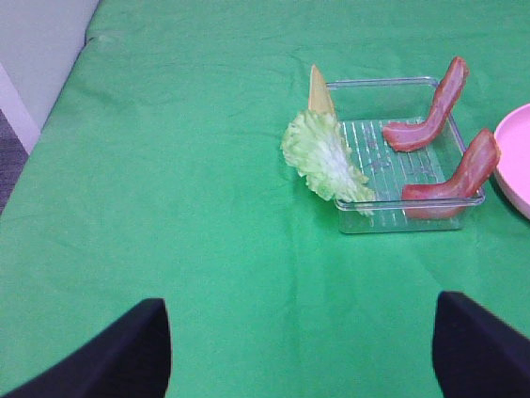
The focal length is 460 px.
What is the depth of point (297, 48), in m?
0.674
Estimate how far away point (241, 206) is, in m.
0.473
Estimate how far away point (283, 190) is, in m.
0.487
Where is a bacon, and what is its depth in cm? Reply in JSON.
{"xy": [404, 136], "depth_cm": 53.1}
